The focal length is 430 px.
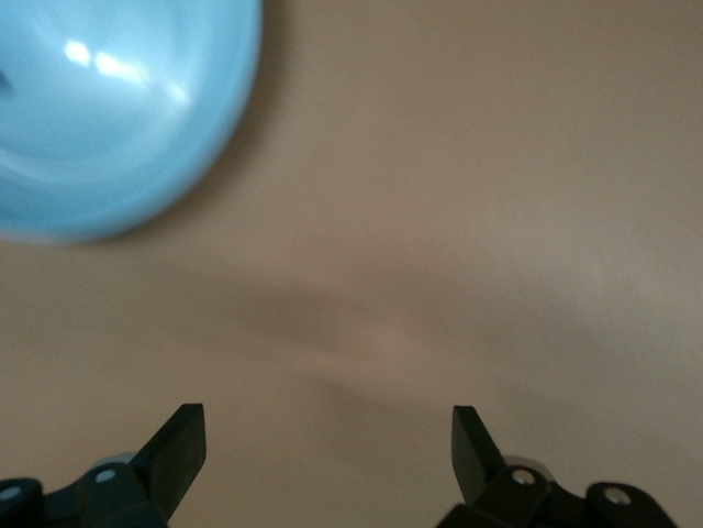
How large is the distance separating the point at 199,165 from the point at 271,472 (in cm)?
16.7

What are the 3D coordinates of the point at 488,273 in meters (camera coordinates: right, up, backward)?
(0.069, -0.002, -0.220)

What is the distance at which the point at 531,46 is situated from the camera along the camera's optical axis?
0.20 m

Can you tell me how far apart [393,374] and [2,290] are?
0.682 feet

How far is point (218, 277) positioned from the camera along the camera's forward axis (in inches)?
8.60

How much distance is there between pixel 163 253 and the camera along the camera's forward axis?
0.22 m

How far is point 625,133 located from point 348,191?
14.1 centimetres

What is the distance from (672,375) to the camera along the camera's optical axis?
0.23 metres

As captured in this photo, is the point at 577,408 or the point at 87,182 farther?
the point at 577,408

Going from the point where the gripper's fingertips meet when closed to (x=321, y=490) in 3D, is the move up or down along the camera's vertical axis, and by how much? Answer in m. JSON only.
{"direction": "down", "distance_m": 0.061}

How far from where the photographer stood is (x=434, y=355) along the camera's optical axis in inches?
8.90

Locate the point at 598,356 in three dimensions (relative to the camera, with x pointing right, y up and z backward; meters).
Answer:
(0.131, -0.047, -0.227)

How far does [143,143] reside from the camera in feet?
0.67

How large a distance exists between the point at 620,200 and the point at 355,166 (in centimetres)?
13.6

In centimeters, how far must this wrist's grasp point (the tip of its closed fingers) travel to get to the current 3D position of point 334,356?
6.3

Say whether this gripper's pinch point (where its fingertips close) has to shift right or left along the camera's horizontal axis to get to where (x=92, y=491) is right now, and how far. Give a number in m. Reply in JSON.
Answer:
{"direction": "left", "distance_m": 0.051}

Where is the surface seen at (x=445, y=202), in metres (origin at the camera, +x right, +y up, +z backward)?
(0.046, 0.033, -0.215)

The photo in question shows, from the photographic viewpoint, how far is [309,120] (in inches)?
8.18

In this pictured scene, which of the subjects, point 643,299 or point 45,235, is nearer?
point 45,235

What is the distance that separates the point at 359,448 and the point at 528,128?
0.19m

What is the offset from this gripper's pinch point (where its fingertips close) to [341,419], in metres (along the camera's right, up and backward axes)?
(0.003, -0.020, -0.066)

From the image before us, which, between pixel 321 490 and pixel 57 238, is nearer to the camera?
pixel 57 238

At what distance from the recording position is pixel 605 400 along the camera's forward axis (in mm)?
231

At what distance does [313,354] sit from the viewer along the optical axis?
22.5 cm

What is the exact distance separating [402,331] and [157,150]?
0.496ft
